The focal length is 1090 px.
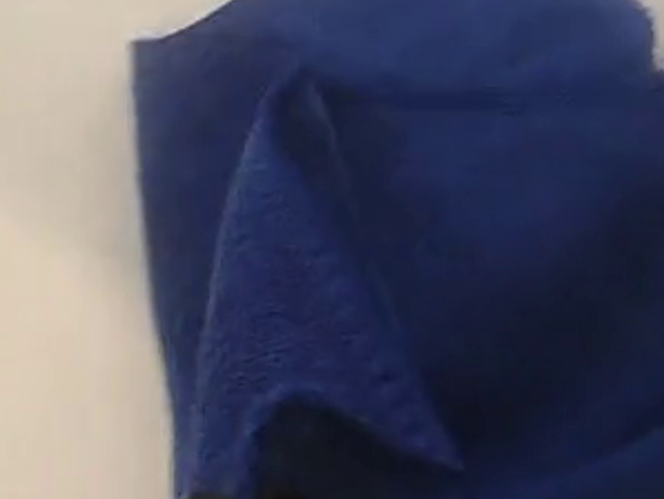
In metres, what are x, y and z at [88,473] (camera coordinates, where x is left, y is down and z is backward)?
(0.059, 0.054, -0.258)

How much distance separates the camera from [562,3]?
0.843 feet

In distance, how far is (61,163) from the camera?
0.28 meters

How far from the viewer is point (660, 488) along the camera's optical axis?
20.3 centimetres

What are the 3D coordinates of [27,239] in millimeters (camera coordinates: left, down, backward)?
(79, -3, -279)

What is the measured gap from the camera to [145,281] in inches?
10.62

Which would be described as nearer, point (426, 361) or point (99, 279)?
point (426, 361)

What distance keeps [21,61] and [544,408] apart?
0.549 feet

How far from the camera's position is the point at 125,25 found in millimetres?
292

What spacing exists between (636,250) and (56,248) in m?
0.14

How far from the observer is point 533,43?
25.5 centimetres

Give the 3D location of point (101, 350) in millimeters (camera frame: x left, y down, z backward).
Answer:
(57, 25, -266)

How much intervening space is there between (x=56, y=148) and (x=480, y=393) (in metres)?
0.13

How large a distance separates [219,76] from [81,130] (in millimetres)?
44

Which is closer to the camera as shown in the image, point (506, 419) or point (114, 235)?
point (506, 419)

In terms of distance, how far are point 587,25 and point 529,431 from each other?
0.09m

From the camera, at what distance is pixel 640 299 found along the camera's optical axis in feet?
0.75

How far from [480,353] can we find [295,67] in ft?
0.27

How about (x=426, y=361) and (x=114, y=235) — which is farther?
(x=114, y=235)

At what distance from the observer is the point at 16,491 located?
26.1cm

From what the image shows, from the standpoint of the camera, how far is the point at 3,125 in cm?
28.8
